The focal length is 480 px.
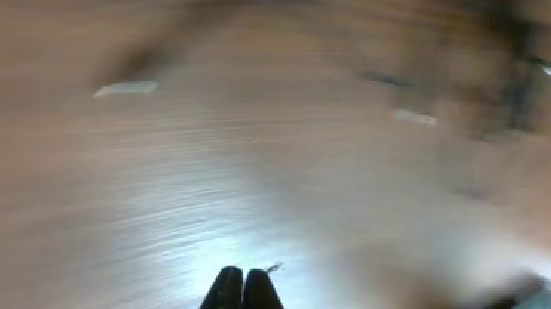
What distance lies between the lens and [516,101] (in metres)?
0.47

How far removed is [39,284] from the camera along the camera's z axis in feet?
0.76

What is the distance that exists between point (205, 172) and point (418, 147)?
195 millimetres

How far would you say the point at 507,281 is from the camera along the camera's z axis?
1.926 feet

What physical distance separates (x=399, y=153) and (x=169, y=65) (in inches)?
8.21

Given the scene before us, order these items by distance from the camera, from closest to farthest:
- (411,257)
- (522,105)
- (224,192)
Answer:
(224,192)
(411,257)
(522,105)

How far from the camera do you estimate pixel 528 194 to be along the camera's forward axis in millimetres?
547

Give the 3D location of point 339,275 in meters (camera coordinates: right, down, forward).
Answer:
(0.049, 0.093, 0.378)

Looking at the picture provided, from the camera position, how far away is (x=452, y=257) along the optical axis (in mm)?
482

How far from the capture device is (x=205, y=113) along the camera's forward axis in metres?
0.26

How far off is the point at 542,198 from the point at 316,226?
1.209 feet

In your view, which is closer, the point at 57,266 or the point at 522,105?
the point at 57,266

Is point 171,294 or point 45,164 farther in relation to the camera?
point 171,294

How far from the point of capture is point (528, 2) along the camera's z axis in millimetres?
424

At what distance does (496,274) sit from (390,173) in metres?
0.27

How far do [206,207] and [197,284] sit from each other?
5.0cm

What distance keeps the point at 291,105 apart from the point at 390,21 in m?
0.10

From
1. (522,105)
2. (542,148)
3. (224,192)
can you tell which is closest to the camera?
(224,192)

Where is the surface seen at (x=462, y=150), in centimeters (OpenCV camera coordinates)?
(16.5, -0.4, 43.2)

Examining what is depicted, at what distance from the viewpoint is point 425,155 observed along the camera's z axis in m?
0.40

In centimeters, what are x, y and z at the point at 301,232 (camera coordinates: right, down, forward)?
(1.7, 5.3, 33.5)

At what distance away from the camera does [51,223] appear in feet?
0.74

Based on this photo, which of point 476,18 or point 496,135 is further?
point 496,135
